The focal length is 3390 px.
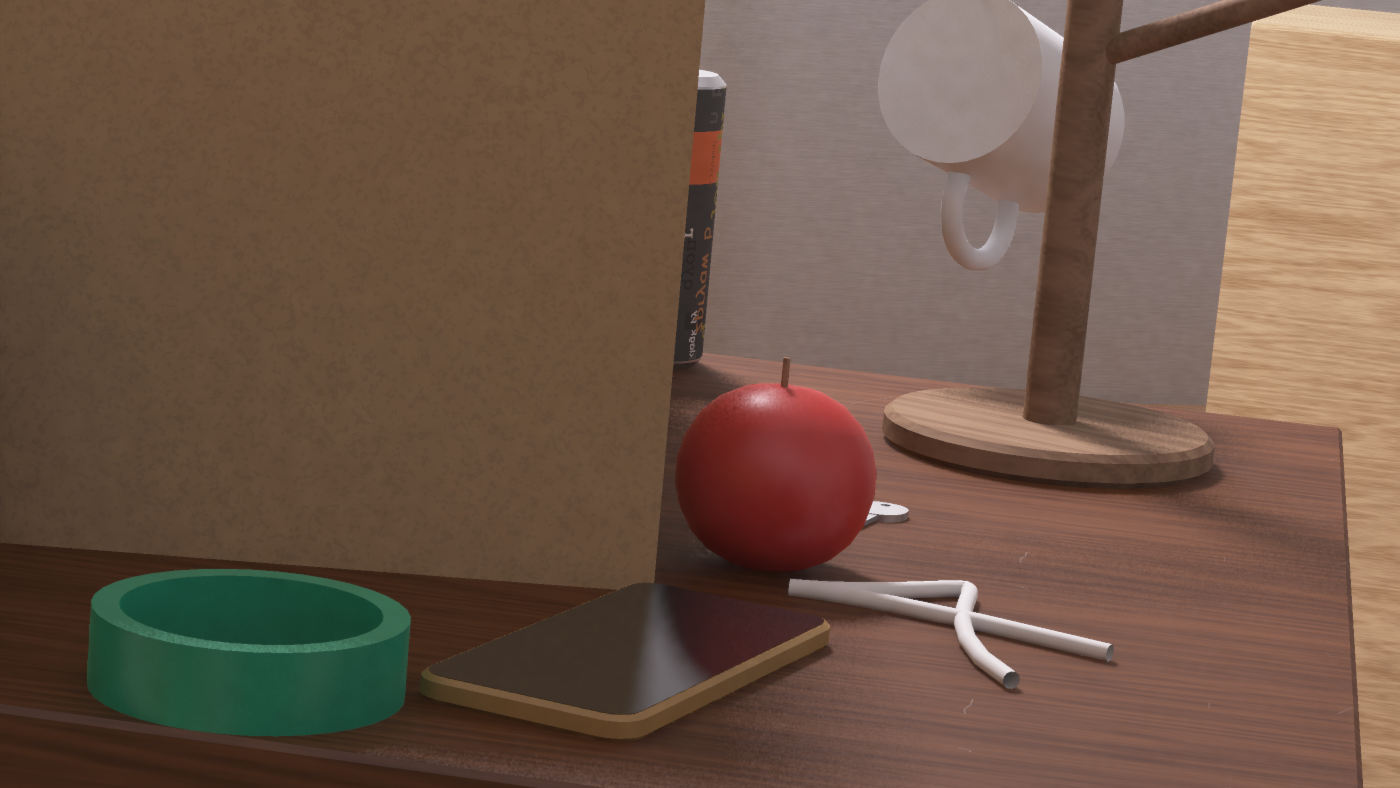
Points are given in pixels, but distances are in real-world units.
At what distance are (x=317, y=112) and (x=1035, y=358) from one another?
419mm

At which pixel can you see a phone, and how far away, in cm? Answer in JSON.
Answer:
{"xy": [625, 661], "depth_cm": 102.0}

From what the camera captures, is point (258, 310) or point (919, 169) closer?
point (258, 310)

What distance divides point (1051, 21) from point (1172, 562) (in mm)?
3627

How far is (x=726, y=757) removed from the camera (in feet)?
3.152

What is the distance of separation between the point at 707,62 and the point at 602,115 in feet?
11.692

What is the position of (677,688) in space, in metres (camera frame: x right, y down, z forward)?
(-0.007, 0.086, 0.996)

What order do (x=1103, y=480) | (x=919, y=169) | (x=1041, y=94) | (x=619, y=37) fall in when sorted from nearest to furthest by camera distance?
(x=619, y=37), (x=1103, y=480), (x=1041, y=94), (x=919, y=169)

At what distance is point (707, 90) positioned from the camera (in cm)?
151.8

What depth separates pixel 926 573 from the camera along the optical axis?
1.200 metres

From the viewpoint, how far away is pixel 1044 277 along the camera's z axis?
1.414 metres

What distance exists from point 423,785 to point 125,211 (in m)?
0.268

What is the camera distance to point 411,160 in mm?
1108

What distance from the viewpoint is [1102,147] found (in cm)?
140.2

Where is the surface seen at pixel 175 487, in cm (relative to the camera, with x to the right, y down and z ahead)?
(-17.4, 3.1, 112.6)

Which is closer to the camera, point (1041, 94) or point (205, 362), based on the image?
point (205, 362)

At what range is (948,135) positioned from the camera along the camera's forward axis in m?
1.487

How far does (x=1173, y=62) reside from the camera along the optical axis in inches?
192.72
